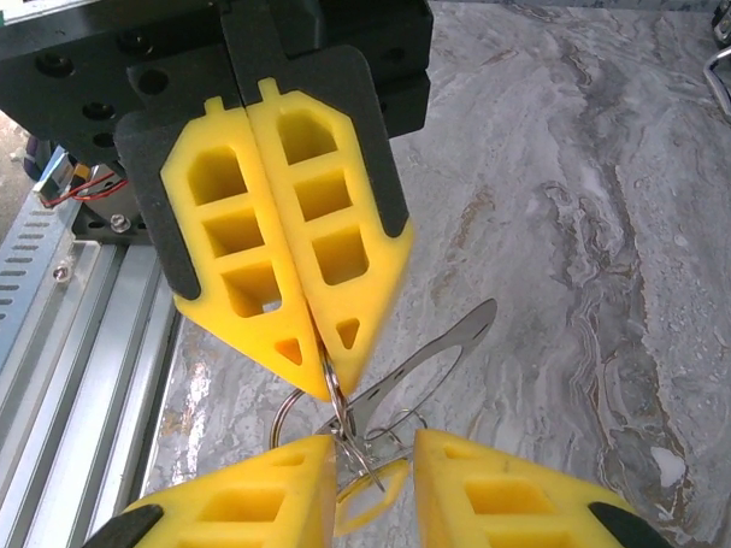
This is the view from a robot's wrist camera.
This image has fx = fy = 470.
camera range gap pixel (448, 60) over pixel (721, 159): 7 cm
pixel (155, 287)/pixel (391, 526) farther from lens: pixel (155, 287)
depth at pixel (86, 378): 28 cm
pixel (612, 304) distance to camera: 32 cm
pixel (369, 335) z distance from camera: 10 cm
